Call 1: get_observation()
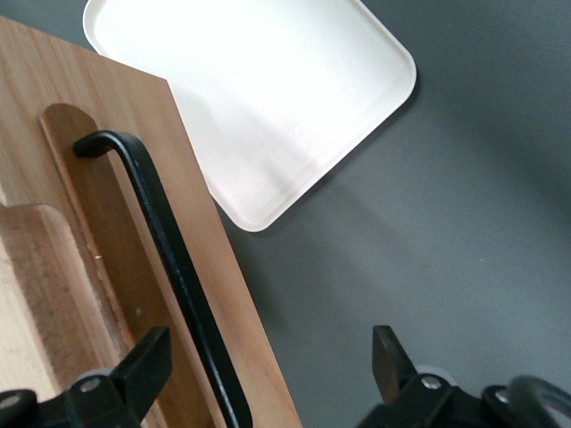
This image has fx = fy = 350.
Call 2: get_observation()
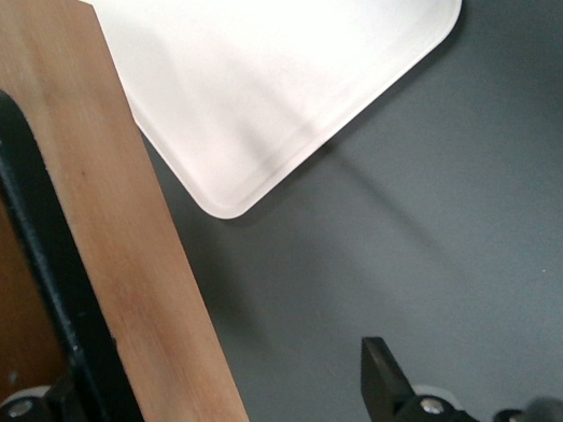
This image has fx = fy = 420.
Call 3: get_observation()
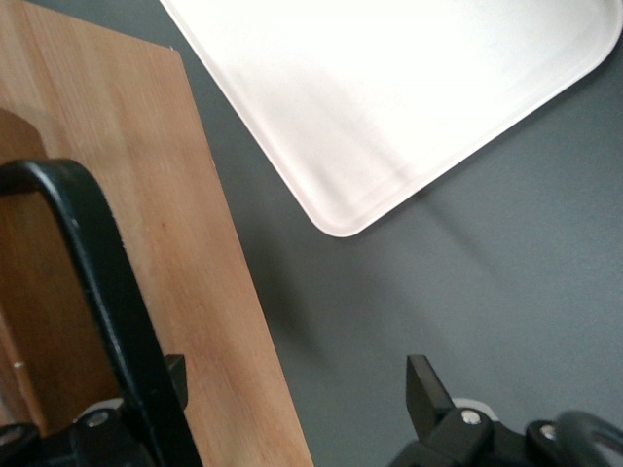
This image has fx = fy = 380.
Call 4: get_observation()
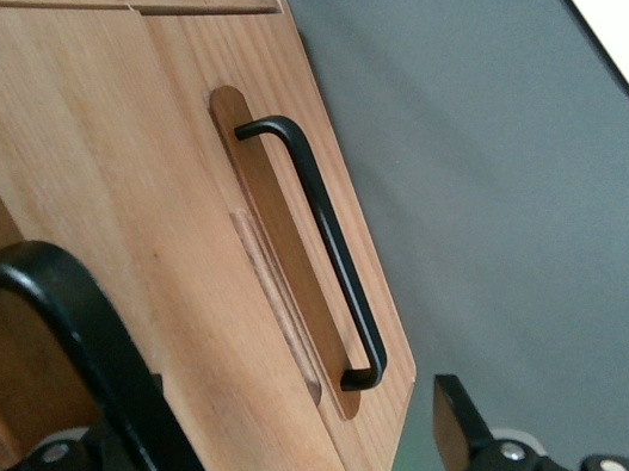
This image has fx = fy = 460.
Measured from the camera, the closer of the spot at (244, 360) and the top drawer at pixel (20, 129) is the top drawer at pixel (20, 129).
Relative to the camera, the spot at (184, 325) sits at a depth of 17.4 cm.
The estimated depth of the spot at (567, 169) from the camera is 30.4 cm.
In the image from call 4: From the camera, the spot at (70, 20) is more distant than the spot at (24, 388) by 3.4 cm.
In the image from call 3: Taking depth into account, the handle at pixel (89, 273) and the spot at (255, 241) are 30.2 cm apart.
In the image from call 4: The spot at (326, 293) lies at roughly 27.9 cm from the camera.
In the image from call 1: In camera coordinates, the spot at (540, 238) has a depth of 33.3 cm.
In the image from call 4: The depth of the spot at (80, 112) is 15.1 cm.
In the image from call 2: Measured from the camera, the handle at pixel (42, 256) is 10.4 cm away.
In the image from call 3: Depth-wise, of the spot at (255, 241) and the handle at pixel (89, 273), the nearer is the handle at pixel (89, 273).
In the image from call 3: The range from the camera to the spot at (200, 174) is 20.5 cm.
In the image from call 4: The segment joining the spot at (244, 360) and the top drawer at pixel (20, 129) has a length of 12.3 cm.
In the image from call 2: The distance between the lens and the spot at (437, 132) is 31.3 cm.
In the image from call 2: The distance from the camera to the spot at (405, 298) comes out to 34.7 cm.
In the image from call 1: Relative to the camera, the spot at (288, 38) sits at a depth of 37.9 cm.
